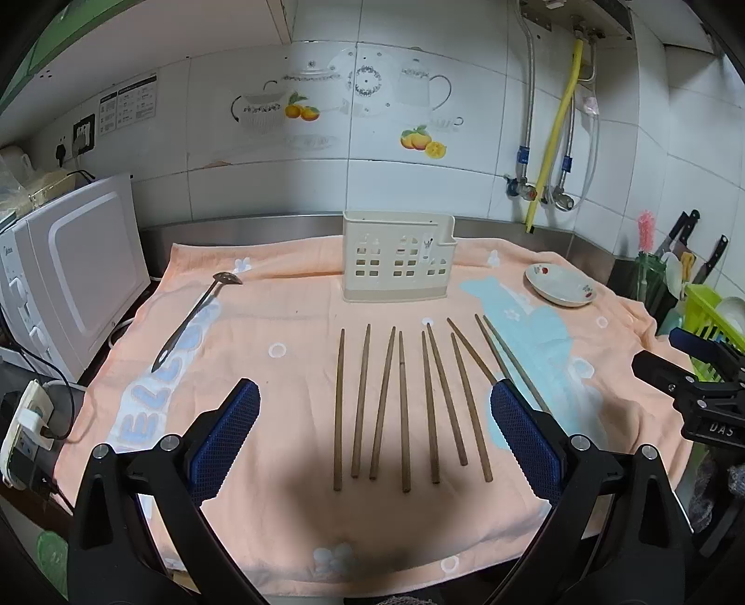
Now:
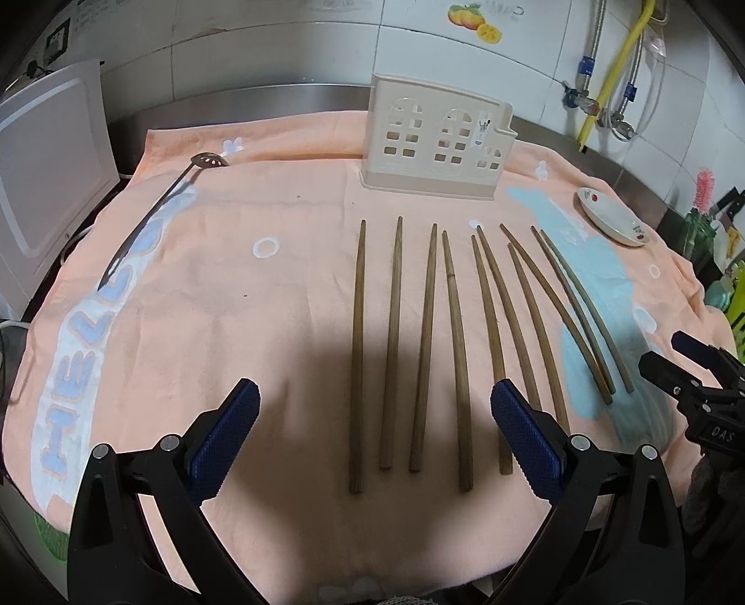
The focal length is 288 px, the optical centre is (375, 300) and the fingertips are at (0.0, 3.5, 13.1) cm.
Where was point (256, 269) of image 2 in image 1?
[272, 365]
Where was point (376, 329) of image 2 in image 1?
[350, 405]
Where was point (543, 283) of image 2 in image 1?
[476, 359]
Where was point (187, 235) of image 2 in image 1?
[220, 340]
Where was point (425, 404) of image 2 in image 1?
[379, 446]
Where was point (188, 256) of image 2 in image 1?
[223, 355]
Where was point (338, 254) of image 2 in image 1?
[326, 355]
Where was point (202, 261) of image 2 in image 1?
[234, 359]
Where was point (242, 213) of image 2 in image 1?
[257, 326]
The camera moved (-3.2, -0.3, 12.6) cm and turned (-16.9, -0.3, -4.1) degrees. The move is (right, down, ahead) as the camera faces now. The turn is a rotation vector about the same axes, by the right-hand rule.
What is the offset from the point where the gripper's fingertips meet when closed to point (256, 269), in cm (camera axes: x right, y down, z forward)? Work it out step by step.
Match in image 1: (272, 365)
Lens distortion: too large to triangulate
Estimated depth ≈ 22.2 cm
Right of the camera ≈ -9.8 cm
Down from the camera ≈ -2.6 cm
From the fingertips = (right, down, depth) − fingertips = (-9.8, -2.6, 22.2) − (0.0, 3.5, 13.1) = (-9.8, -6.1, 9.1) cm
Between the fingers? no
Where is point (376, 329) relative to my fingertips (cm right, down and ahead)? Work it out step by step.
Match in image 1: (350, 405)
Lens distortion: too large to triangulate
Estimated depth ≈ 20.0 cm
Right of the camera = (x − centre x) × depth ÷ focal length = (376 − 375) × 20.0 ÷ 288 = 0.1 cm
Down from the camera = (y − centre y) × depth ÷ focal length = (329 − 300) × 20.0 ÷ 288 = 2.0 cm
From the fingertips = (right, down, depth) − fingertips = (0.1, 2.0, 20.0) − (0.0, 3.5, 13.1) = (0.1, -1.5, 6.9) cm
Between the fingers? no
